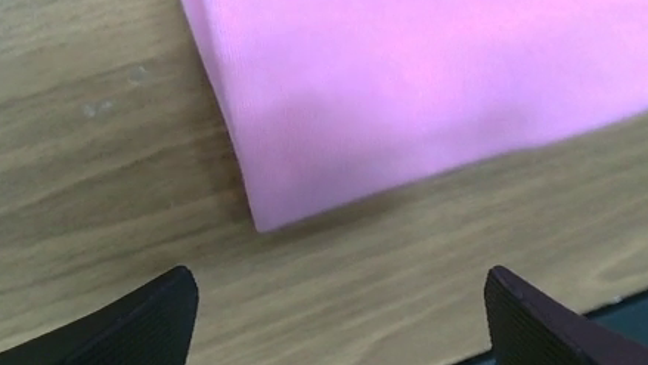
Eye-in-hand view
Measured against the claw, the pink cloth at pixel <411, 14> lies right.
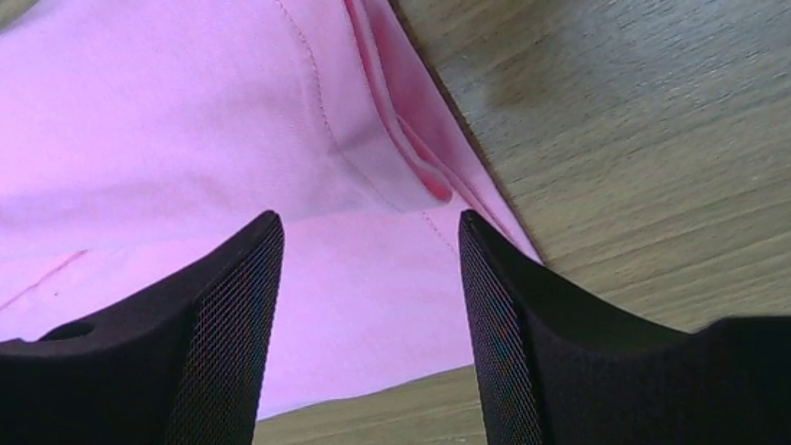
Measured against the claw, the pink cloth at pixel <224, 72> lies left.
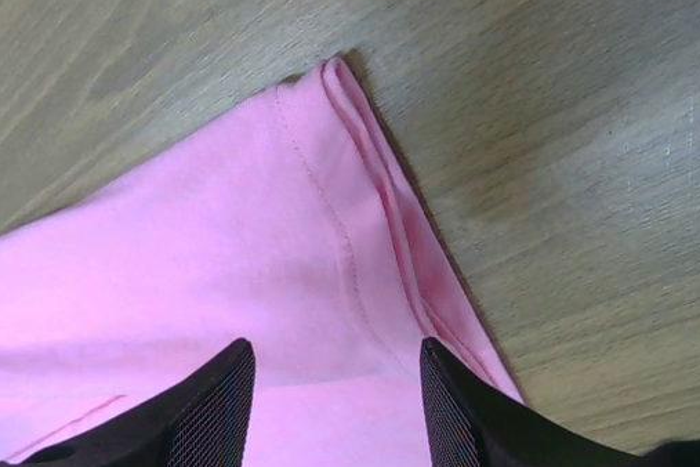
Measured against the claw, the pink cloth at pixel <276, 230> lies left.
